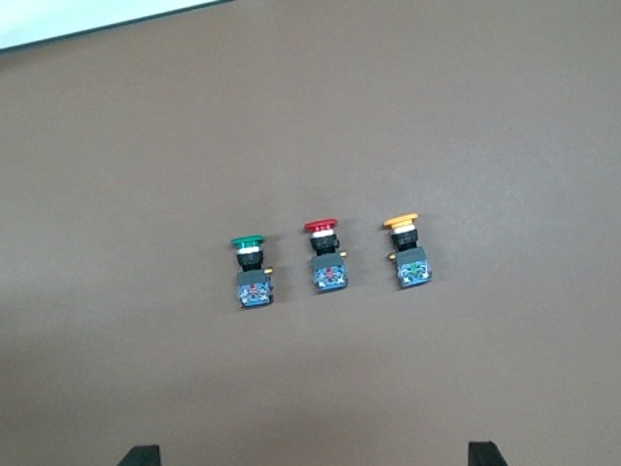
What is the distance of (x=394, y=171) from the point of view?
59.8cm

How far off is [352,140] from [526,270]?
24.7cm

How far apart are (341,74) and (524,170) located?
0.238 meters

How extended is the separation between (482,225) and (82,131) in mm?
485

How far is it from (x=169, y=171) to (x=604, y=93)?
0.509 m

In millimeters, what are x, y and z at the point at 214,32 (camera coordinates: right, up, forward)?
(-112, 236, 639)

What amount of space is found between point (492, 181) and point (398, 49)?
188 millimetres

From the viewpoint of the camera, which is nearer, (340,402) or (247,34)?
(340,402)

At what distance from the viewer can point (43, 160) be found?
2.141 feet

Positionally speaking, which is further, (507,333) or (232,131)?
(232,131)

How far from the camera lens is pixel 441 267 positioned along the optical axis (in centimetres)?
58.3

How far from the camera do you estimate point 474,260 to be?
1.898ft

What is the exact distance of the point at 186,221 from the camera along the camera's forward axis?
0.624m

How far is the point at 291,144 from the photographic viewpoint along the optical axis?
616mm

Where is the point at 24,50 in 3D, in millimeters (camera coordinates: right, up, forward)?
(-344, 220, 668)

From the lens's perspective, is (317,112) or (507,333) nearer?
(507,333)

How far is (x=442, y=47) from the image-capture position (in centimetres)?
60.3

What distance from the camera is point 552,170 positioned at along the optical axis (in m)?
0.576

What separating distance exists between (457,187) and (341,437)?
0.314 metres

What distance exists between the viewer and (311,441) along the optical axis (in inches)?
23.02

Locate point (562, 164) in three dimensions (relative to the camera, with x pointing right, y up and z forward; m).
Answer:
(0.286, 0.077, 0.575)
